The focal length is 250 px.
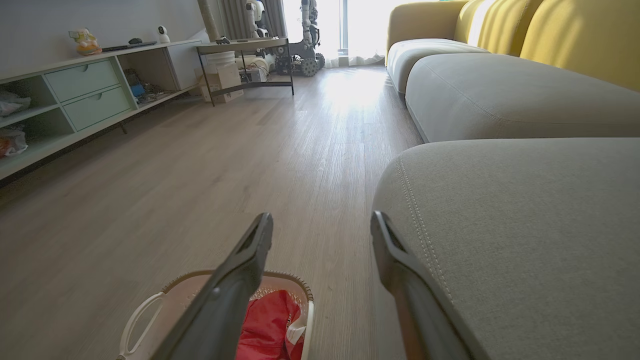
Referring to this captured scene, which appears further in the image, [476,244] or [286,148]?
[286,148]

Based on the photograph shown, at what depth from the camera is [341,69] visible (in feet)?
11.105

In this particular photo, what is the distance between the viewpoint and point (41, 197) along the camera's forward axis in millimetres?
1119

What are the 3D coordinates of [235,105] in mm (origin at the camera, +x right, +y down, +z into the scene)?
(-735, -652, 2197)

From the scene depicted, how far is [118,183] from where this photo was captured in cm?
117.5

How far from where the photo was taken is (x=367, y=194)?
95.0 cm

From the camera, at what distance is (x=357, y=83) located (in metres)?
2.585

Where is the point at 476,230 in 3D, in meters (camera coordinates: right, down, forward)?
(0.187, 0.060, 0.295)

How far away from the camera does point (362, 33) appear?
3.418 m

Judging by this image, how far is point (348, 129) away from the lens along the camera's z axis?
1.527 metres

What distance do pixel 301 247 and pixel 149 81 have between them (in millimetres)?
2106

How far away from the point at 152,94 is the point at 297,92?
3.961ft

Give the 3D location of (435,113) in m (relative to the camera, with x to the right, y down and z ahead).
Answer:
(0.462, -0.262, 0.988)

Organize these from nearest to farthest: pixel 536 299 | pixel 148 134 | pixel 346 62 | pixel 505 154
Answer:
pixel 536 299 → pixel 505 154 → pixel 148 134 → pixel 346 62

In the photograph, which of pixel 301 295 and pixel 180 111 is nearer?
pixel 301 295

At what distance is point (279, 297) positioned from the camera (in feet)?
1.546

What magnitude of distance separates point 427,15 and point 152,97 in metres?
2.537

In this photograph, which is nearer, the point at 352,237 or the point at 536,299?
the point at 536,299

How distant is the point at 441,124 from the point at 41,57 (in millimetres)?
2173

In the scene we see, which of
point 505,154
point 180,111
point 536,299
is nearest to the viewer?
point 536,299

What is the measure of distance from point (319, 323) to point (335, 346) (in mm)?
57

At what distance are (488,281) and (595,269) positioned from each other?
96 millimetres

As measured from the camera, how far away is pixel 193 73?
7.037 feet
